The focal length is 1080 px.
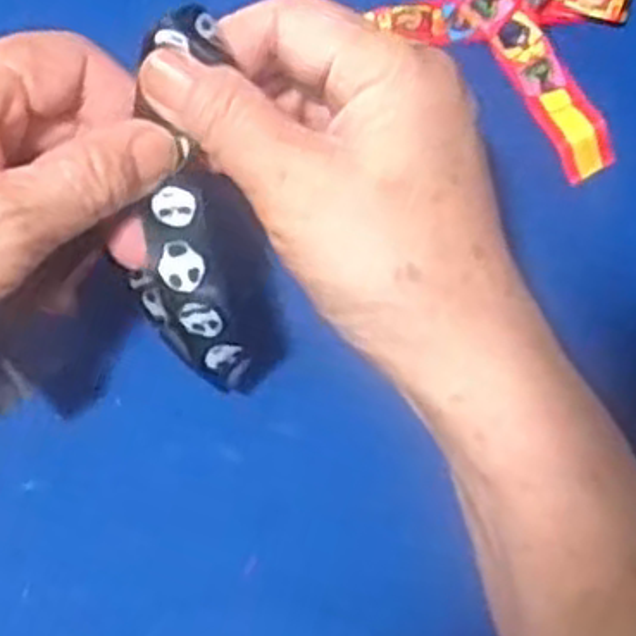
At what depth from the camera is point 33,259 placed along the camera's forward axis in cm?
29.4

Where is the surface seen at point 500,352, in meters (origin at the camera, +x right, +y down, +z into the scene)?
(0.048, 0.009, 0.288)

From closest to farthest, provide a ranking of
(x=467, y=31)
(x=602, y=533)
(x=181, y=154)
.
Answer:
1. (x=602, y=533)
2. (x=181, y=154)
3. (x=467, y=31)

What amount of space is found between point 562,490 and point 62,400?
0.601 ft

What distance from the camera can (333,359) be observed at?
393mm

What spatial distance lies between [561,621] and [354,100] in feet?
0.507

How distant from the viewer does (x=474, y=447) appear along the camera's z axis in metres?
0.298

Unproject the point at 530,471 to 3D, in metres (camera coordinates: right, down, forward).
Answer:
(0.057, 0.041, 0.293)

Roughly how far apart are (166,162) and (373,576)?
156 mm

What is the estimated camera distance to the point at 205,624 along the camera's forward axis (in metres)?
0.366

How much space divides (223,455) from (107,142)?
12.7 cm

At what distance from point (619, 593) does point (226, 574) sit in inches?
5.45

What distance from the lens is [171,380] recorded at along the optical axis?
39.2 cm

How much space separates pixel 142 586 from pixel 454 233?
6.67 inches

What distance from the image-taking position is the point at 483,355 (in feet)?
0.943

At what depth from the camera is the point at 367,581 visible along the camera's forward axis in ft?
1.211

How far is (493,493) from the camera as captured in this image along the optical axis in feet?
0.995

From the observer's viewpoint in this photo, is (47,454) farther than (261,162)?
Yes

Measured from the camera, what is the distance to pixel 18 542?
36.9 cm

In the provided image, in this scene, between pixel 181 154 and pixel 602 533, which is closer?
pixel 602 533

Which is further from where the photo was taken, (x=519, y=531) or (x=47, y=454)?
(x=47, y=454)

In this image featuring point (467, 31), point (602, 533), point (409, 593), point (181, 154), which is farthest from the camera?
point (467, 31)

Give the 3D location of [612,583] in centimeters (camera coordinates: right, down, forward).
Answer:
(7.8, 7.0, 29.0)
